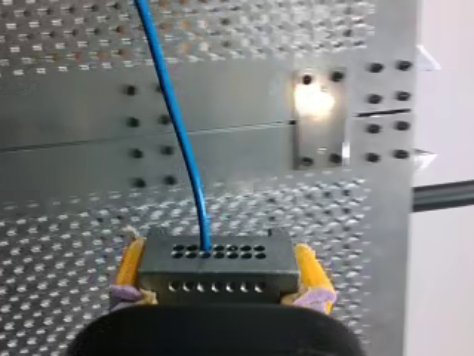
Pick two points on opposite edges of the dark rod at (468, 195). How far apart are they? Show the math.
Actual size ≈ 2.8 cm
Endpoints: (467, 181), (470, 204)
Size in pixels = √((470 - 467)² + (204 - 181)²) = 23 px
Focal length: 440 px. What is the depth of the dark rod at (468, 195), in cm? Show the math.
Depth = focal length × actual size / size in pixels = 440 × 2.8 / 23 = 53.6 cm
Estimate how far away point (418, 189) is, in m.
0.52
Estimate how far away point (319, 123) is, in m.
0.45
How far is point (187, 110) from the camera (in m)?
0.43
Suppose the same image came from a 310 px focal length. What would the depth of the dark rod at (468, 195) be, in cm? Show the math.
Depth = focal length × actual size / size in pixels = 310 × 2.8 / 23 = 37.7 cm
